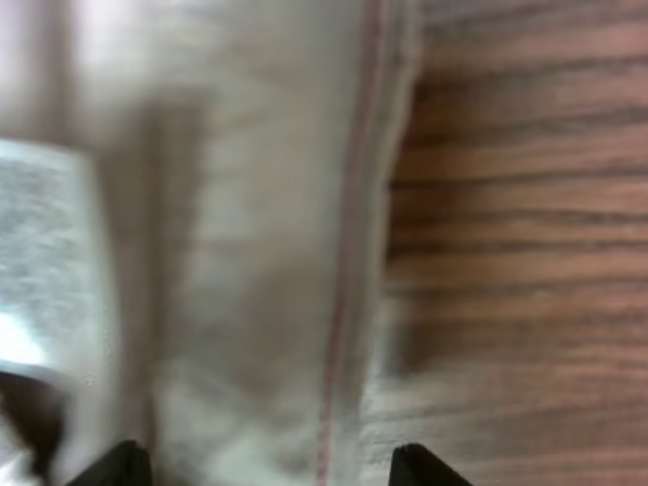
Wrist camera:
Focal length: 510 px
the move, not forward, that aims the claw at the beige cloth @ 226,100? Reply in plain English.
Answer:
About 0.3 inches to the left and 2.5 inches up.
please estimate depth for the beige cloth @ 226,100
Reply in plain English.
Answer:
Depth: 3.6 inches.
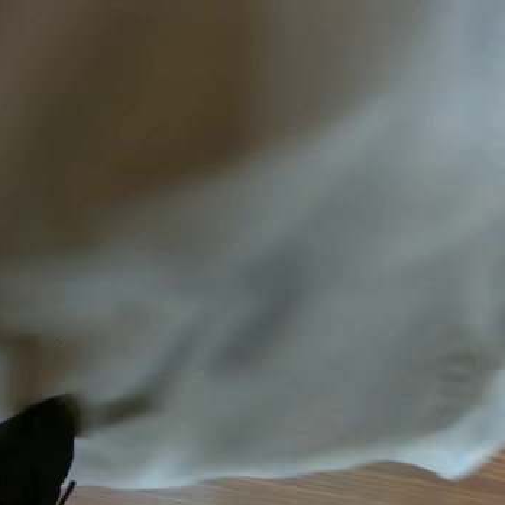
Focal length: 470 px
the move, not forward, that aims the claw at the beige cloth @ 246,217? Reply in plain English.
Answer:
About 0.5 inches to the left and 1.0 inches up.
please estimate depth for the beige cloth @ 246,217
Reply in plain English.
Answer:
Depth: 5.2 inches.
